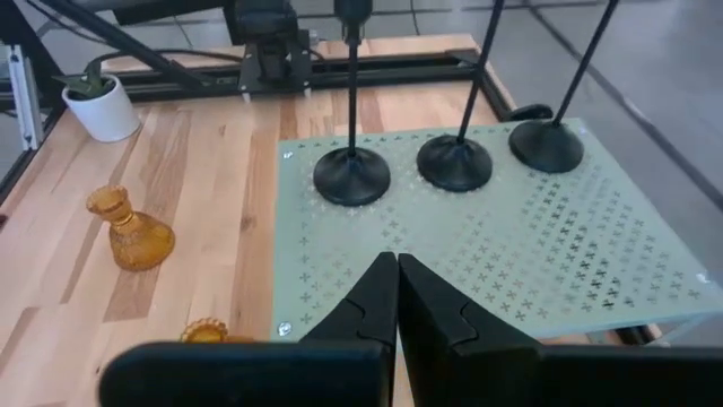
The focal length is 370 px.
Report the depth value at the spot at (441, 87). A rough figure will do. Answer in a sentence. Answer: From where the picture was taken, the spot at (441, 87) is about 26 inches away.
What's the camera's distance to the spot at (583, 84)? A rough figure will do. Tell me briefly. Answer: The depth at the spot at (583, 84) is 88 inches.
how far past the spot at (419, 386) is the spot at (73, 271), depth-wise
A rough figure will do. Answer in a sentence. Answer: Measured from the camera, the spot at (73, 271) sits behind the spot at (419, 386) by 13 inches.
